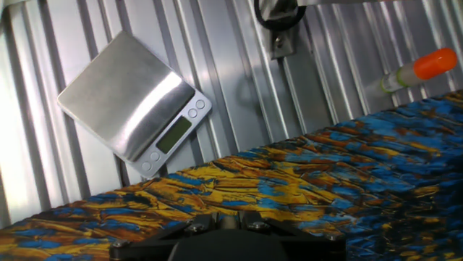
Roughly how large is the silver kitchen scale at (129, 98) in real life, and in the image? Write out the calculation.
Real size ≈ 12.1 cm
Opposite edges: (88, 65), (181, 142)
Size in the image = √((181 - 88)² + (142 - 65)²) = 121 px
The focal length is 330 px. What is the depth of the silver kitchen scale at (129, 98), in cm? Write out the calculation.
Depth = focal length × real size / size in the image = 330 × 12.1 / 121 = 33.0 cm
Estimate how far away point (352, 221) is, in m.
0.362
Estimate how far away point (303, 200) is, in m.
0.358
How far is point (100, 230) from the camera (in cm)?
33.0
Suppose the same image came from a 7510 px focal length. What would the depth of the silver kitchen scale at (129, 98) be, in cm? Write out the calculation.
Depth = focal length × real size / size in the image = 7510 × 12.1 / 121 = 751.0 cm
